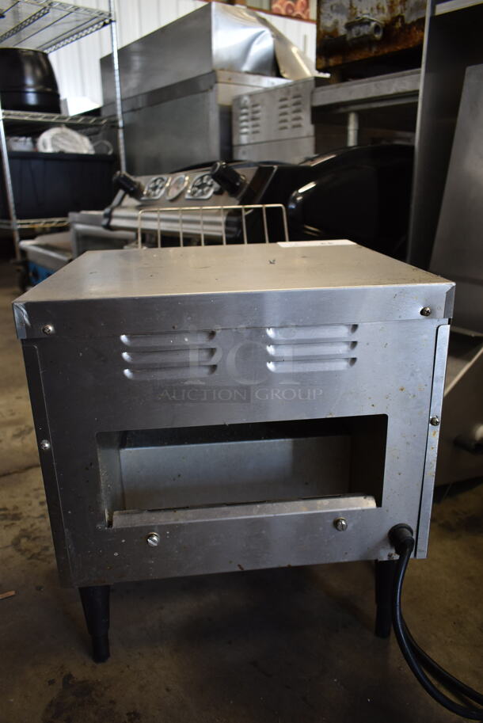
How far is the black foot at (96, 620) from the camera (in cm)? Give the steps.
Edges: (94, 586), (95, 662)
True size ≈ 8.0 cm
Apparent size = √((95 − 94)² + (662 − 586)²) = 76 px
Focal length ≈ 540 px
Depth = focal length × true size ÷ apparent size = 540 × 8.0 ÷ 76 = 56.8 cm
